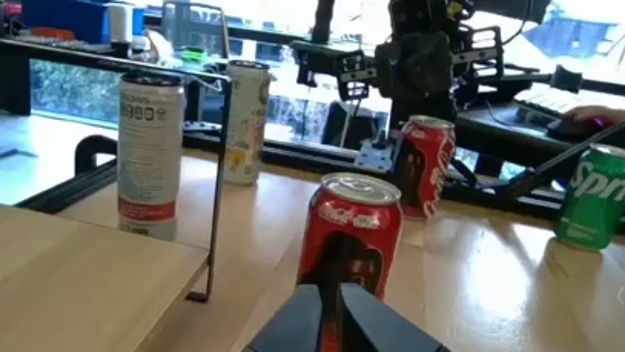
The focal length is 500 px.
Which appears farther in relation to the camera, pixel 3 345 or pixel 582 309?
pixel 582 309

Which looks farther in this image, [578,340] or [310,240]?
[578,340]

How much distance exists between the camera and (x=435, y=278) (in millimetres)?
499

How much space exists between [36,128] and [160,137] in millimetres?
3649

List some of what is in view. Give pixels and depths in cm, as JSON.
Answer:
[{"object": "can", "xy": [355, 243], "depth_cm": 31.9}]

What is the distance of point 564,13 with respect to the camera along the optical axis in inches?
128.36

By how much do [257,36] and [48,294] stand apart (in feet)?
11.056

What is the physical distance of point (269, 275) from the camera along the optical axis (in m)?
0.452

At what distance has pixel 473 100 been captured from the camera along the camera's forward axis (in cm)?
121.2

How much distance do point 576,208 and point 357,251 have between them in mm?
425

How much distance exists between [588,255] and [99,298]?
56.9 centimetres

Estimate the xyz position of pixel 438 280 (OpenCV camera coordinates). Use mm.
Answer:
(124, 104, 497)

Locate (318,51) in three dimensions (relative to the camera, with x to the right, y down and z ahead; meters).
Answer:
(0.012, -0.300, 1.243)

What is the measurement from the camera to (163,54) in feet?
7.212

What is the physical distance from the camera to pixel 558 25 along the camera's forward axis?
3.288 m

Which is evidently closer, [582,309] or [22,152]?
[582,309]

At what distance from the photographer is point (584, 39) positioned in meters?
3.297

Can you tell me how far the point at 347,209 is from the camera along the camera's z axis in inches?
12.51
